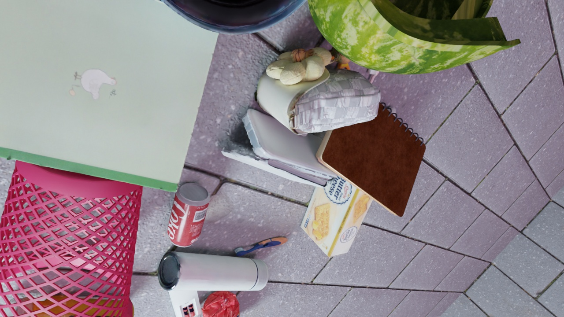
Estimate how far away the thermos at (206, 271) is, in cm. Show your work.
Opposite edges: (158, 270), (268, 273)
True span across the line of sight ~ 21.0 cm
Span in the image = sqrt((268 - 158)**2 + (273 - 270)**2) = 110 px
Focal length ~ 400 px
Distance from the camera = focal length * true span / span in the image = 400 * 21.0 / 110 = 76.4 cm
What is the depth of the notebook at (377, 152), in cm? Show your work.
Opposite edges: (326, 131), (411, 191)
True span across the line of sight ~ 18.8 cm
Span in the image = sqrt((411 - 326)**2 + (191 - 131)**2) = 104 px
Distance from the camera = focal length * true span / span in the image = 400 * 18.8 / 104 = 72.3 cm
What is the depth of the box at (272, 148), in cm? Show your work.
Opposite edges: (227, 142), (327, 184)
True span across the line of sight ~ 17.9 cm
Span in the image = sqrt((327 - 227)**2 + (184 - 142)**2) = 108 px
Distance from the camera = focal length * true span / span in the image = 400 * 17.9 / 108 = 66.3 cm
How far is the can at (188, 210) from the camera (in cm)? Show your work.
Opposite edges: (196, 183), (179, 246)
True span across the line of sight ~ 10.4 cm
Span in the image = sqrt((196 - 179)**2 + (246 - 183)**2) = 65 px
Distance from the camera = focal length * true span / span in the image = 400 * 10.4 / 65 = 64.0 cm
